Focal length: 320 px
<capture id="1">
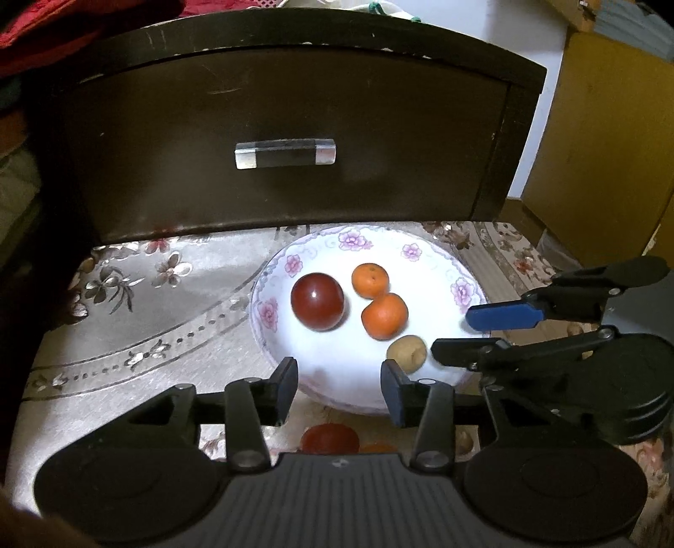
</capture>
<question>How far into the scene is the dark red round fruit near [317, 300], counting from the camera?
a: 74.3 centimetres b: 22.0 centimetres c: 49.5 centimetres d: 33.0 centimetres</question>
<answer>b</answer>
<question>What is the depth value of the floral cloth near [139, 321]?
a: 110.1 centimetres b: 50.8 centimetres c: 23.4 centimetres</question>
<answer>c</answer>
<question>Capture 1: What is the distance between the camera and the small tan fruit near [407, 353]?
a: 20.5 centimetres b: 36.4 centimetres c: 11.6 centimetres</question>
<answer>a</answer>
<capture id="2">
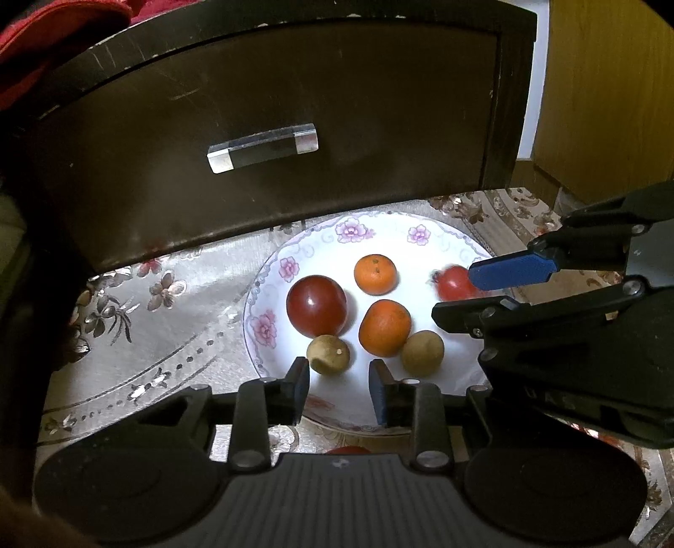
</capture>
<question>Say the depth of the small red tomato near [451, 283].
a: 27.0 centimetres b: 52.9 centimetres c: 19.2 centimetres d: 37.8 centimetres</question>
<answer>c</answer>
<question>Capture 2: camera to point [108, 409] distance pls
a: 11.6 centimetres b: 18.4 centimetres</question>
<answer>b</answer>
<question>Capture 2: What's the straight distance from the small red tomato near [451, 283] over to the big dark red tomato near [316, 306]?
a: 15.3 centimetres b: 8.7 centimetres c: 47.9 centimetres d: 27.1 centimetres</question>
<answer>b</answer>
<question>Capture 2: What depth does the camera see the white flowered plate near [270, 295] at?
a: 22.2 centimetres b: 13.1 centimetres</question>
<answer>a</answer>
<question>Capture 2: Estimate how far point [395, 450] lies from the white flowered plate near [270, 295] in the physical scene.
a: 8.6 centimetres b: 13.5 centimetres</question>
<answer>b</answer>
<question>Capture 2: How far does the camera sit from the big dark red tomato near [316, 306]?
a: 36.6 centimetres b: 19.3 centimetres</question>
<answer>b</answer>
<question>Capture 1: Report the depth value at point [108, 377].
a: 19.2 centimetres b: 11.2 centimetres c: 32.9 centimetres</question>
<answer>a</answer>
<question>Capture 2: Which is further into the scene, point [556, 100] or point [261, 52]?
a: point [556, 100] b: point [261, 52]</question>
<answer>a</answer>
